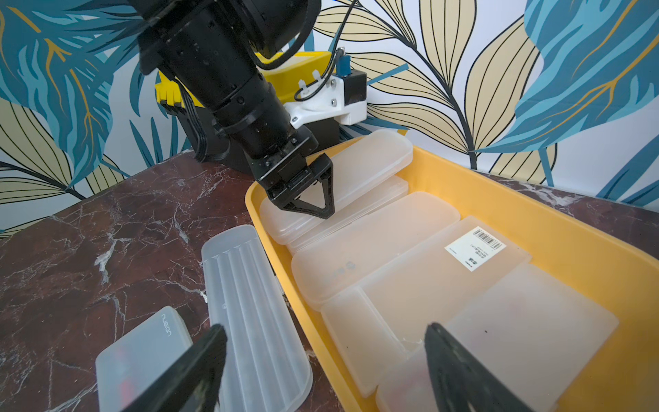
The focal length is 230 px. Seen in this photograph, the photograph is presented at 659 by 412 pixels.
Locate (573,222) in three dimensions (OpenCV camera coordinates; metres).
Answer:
(0.225, 0.016, 0.208)

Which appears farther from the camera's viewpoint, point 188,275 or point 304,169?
point 188,275

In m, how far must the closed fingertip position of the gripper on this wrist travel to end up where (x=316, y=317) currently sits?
0.126

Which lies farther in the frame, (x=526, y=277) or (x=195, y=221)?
(x=195, y=221)

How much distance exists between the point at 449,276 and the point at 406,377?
9.8 cm

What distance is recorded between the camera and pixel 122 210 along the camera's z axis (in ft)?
1.400

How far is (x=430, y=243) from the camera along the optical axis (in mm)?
257

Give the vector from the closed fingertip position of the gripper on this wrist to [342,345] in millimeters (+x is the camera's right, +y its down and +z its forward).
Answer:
(15, 61, 99)

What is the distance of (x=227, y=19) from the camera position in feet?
0.566

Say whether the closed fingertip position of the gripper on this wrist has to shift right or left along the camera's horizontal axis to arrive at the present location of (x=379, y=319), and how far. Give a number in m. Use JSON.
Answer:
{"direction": "right", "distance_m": 0.049}

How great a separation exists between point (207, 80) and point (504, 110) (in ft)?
1.405

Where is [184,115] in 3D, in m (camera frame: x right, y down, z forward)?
(-0.270, -0.158, 0.449)

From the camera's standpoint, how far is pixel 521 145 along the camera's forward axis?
1.245 ft

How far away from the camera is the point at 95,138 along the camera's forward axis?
20.10 inches

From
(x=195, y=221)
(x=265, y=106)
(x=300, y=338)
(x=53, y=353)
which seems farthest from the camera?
(x=195, y=221)

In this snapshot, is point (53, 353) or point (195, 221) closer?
point (53, 353)

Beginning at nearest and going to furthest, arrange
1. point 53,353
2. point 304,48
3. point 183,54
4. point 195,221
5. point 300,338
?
point 183,54, point 300,338, point 53,353, point 195,221, point 304,48

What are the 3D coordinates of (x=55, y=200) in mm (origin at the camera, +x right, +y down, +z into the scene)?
(-568, -5, 488)

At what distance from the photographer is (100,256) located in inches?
13.53

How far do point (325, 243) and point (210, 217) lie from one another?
8.60 inches

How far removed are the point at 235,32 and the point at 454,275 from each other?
27.7 centimetres

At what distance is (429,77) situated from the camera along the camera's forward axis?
1.339 ft

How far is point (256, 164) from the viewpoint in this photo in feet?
0.735

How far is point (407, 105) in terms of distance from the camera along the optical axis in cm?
45.4

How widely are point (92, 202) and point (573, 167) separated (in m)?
0.852

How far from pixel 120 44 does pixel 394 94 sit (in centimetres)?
59.3

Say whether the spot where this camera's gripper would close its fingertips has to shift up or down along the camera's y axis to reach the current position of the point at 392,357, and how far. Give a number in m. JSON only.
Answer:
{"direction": "down", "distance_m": 0.064}
